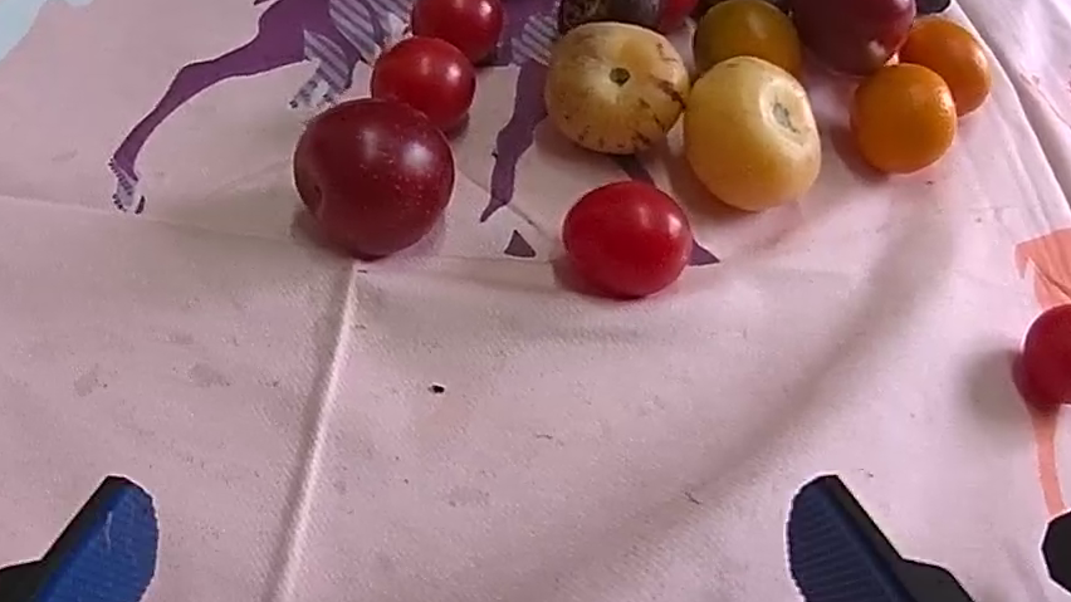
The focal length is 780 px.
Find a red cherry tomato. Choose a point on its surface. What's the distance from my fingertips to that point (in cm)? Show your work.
Where the fingertips would meet: pixel (468, 473), depth ≈ 13.1 cm
Red cherry tomato: pixel (624, 234), depth ≈ 17.9 cm
Ahead = object depth - fingertip depth = 17.9 - 13.1 = 4.8 cm
Right of the fingertips ≈ 3.6 cm
Down from the fingertips ≈ -4.4 cm
Distance = √(ahead² + right² + down²) = √(4.8² + 3.6² + (-4.4)²) = 7.4 cm
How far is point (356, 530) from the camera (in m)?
0.151
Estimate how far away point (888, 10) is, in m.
0.205
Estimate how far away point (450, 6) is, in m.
0.234
